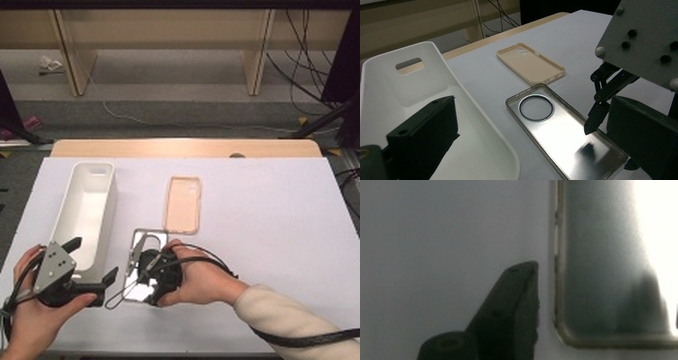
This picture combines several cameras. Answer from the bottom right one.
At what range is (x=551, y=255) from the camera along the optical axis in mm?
129

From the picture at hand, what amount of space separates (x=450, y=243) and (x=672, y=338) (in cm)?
9.6

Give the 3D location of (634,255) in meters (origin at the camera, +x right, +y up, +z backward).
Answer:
(0.046, 0.006, -0.122)

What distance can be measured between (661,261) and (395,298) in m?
0.107

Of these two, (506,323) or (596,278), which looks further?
(596,278)

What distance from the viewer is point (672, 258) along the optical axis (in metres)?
0.119

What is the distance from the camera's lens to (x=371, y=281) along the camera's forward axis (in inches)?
5.62

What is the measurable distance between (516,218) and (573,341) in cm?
5.4

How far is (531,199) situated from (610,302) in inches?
2.04

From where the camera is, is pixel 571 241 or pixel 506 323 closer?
pixel 506 323

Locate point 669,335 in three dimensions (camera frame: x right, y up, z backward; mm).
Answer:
(59, -26, -119)

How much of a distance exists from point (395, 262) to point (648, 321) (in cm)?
10.4

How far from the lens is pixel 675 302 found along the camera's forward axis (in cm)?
11.9

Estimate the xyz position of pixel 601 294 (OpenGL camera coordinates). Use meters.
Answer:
(0.033, -0.009, -0.124)

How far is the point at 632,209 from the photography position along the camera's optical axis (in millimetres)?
123

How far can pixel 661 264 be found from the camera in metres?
0.120

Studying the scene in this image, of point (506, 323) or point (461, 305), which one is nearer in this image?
point (506, 323)

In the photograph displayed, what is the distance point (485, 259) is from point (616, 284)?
0.174ft

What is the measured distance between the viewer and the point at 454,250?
0.448ft

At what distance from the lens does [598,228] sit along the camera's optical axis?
0.411 ft

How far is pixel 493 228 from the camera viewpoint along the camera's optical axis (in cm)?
13.4
